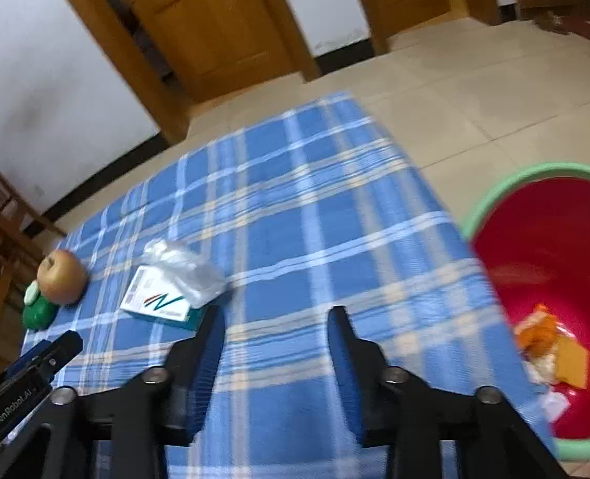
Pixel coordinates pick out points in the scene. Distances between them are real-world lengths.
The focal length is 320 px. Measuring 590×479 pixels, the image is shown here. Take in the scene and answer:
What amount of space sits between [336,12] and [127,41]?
117.8cm

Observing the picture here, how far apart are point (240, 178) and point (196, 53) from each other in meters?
1.89

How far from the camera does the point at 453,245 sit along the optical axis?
0.21 metres

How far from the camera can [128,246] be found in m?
0.35

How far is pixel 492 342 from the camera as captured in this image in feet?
0.52

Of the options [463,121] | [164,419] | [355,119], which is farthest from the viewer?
[463,121]

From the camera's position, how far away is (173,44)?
169.7cm

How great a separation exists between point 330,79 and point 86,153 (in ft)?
5.21

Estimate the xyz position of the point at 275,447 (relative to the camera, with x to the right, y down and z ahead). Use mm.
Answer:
(-10, 128, 168)

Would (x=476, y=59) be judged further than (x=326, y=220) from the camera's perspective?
Yes

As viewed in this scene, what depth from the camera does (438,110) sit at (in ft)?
3.76

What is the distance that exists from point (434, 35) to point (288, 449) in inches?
84.83

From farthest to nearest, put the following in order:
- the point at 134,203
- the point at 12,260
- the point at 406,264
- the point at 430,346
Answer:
the point at 12,260
the point at 134,203
the point at 406,264
the point at 430,346

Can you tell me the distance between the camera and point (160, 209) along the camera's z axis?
0.37 meters

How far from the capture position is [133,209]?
0.40 meters

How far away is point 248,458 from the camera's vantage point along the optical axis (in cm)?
16.8

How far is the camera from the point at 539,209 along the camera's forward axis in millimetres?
243

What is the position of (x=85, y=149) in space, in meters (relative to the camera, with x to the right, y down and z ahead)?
(-1.343, -0.578, 1.693)

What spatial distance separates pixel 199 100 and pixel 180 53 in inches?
14.92

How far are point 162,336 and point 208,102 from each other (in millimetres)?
2112

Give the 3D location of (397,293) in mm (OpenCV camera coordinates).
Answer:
(68, 35, 203)

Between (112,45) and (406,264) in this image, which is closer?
(406,264)
